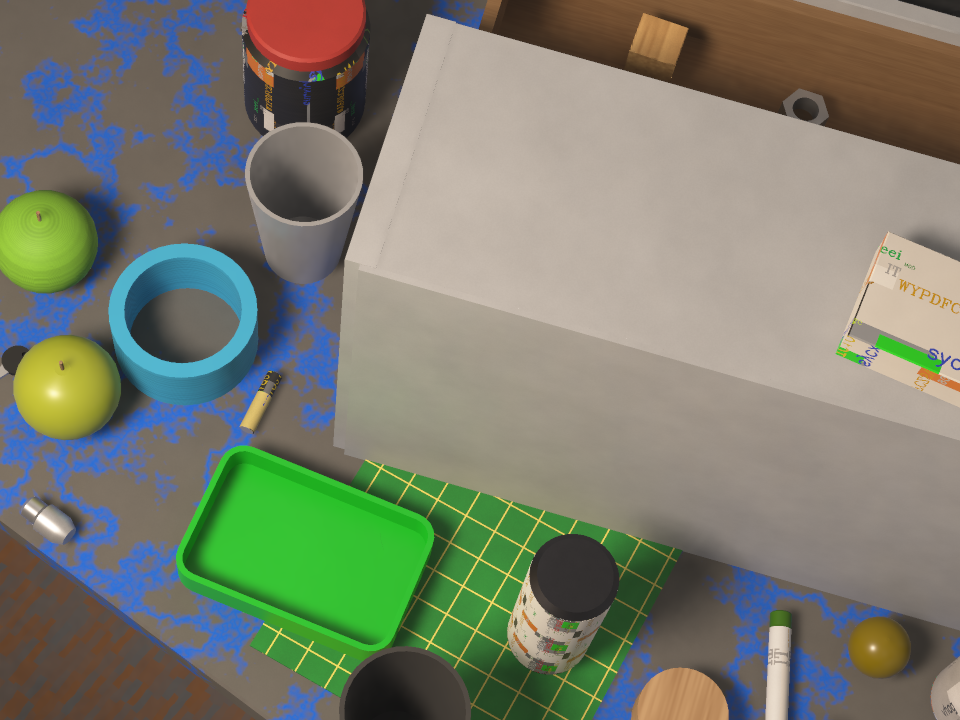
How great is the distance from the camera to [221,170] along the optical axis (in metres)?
1.39

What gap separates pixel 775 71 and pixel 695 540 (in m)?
0.30

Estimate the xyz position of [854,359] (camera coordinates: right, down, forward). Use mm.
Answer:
(200, 0, 1053)

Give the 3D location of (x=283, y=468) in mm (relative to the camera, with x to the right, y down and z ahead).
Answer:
(-127, 70, 1278)

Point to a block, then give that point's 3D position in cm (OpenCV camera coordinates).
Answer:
(656, 48), at (10.6, -18.8, 118.9)

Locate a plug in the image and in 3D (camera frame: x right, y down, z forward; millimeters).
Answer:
(48,521), at (-274, 103, 1254)

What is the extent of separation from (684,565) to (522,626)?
0.15 metres

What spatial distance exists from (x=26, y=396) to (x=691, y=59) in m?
0.47

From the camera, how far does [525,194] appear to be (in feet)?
3.54

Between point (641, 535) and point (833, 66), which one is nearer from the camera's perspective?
point (833, 66)

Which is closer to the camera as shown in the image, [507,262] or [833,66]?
[507,262]

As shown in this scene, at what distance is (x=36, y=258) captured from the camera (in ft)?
4.21

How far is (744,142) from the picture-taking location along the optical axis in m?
1.10

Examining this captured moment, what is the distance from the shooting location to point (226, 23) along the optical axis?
4.698 ft

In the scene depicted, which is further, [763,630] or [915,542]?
[763,630]

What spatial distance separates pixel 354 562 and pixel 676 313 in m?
0.33

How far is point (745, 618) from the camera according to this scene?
1.29m

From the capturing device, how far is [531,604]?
3.809 feet

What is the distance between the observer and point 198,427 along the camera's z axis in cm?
130.8
